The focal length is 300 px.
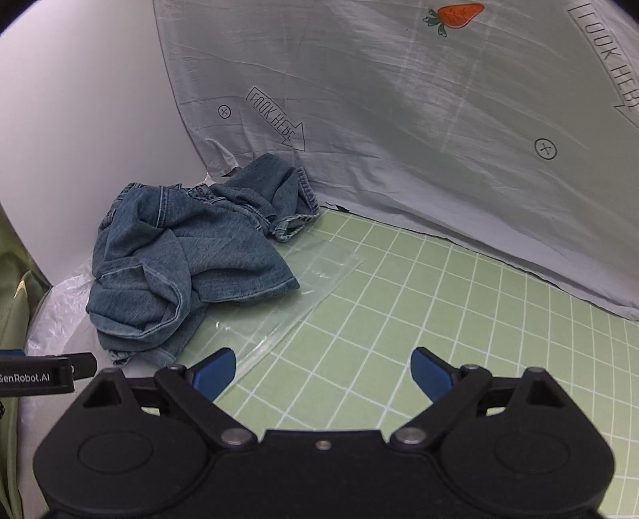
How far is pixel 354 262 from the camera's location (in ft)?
1.211

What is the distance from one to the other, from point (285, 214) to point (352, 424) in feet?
0.934

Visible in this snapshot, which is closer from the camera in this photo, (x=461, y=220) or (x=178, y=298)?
(x=178, y=298)

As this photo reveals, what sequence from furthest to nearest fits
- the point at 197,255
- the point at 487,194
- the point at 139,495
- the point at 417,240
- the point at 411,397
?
the point at 417,240 > the point at 487,194 > the point at 197,255 > the point at 411,397 > the point at 139,495

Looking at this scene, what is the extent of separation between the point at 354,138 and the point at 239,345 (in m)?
0.318

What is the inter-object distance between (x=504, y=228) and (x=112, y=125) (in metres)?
0.621

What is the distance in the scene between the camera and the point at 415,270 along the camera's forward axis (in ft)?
1.164

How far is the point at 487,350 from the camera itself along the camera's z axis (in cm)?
27.1

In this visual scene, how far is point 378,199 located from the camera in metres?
0.421

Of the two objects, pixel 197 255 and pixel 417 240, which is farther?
pixel 417 240

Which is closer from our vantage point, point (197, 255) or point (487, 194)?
point (197, 255)

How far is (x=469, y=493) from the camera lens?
0.036 metres

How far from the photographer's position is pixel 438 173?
35.8cm

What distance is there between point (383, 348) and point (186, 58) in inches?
22.41

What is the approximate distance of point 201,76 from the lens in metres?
0.414

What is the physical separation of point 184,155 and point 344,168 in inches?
12.23

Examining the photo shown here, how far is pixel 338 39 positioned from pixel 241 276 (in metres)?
0.315

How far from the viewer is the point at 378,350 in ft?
0.930

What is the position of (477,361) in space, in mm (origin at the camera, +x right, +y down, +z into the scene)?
(152, 86, 264)

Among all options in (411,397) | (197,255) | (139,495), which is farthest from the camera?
(197,255)

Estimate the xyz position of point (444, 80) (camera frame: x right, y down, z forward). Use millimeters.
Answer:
(134, -221, 263)

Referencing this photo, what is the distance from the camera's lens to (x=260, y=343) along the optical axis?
295mm

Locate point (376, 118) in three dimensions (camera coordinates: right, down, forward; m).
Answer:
(0.067, -0.210, 0.353)
